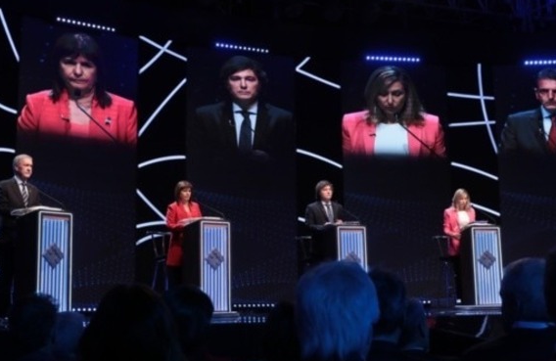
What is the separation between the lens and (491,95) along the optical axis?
12.6m

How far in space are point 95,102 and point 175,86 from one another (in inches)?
52.1

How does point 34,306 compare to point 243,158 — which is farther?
point 243,158

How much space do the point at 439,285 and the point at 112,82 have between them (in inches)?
207

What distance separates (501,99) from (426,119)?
125 cm

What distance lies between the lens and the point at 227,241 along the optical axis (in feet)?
28.4

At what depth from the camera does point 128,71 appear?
34.3 ft

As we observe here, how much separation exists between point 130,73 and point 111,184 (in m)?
1.42

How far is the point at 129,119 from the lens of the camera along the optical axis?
34.0 feet

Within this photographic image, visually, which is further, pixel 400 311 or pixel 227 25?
pixel 227 25

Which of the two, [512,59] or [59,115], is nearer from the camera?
[59,115]

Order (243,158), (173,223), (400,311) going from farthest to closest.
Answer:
(243,158) > (173,223) > (400,311)

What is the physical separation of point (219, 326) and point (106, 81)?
5.09m

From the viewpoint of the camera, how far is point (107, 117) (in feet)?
33.3

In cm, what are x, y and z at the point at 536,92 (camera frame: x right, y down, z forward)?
(375, -128, 1242)

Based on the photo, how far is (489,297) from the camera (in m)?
10.00

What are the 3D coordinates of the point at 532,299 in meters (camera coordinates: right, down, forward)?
(0.65, 0.30, 2.17)

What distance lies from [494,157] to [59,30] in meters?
6.44

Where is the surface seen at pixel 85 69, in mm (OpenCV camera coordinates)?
(-2286, -1314, 10085)

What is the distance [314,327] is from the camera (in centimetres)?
157

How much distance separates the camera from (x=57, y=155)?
383 inches

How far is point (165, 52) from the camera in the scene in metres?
11.1

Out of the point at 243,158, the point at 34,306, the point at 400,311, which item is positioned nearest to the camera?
the point at 400,311
